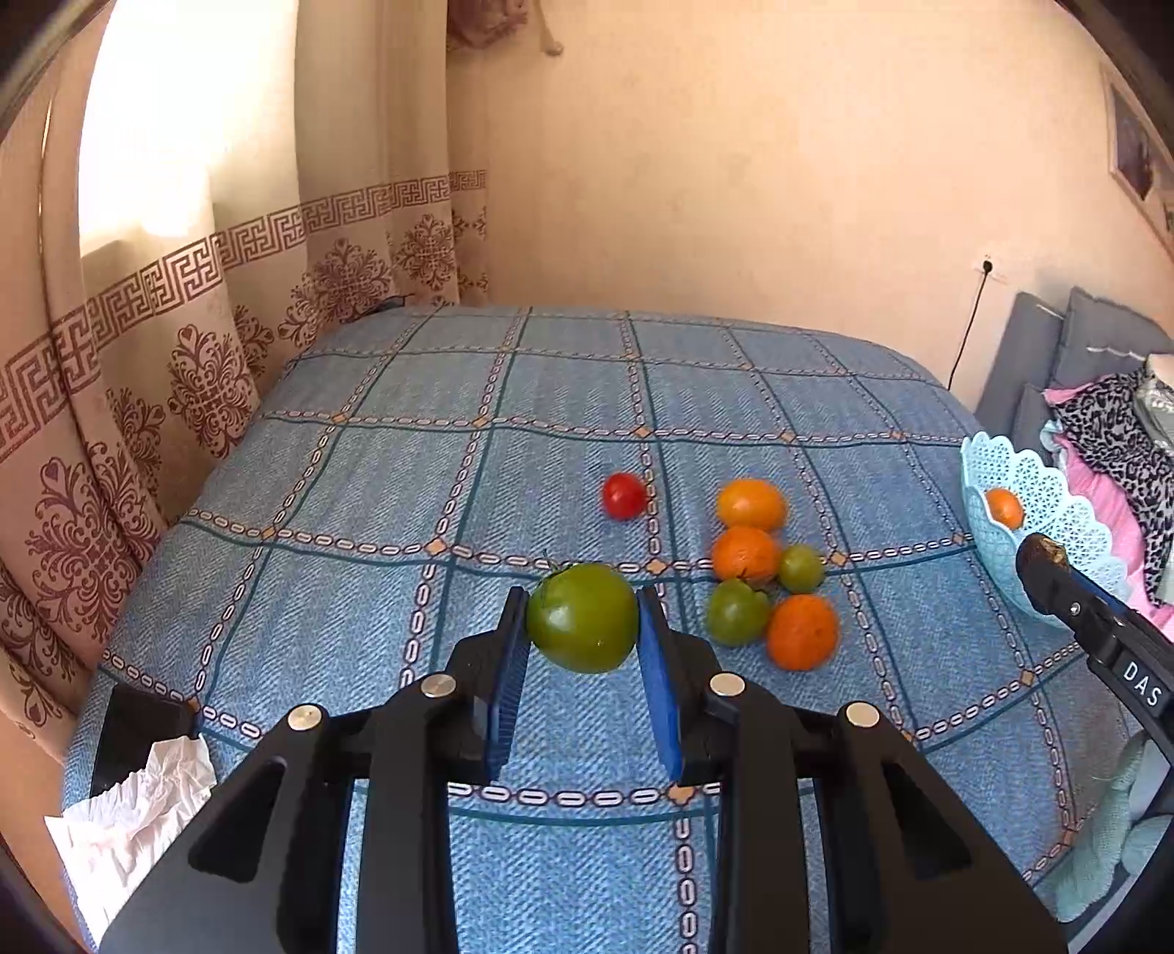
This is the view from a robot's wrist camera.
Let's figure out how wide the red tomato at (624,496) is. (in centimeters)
2.9 cm

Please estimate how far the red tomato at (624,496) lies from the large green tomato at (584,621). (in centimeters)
17.4 cm

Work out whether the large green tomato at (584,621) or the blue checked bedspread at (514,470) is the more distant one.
the blue checked bedspread

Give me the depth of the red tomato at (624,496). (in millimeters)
272 mm

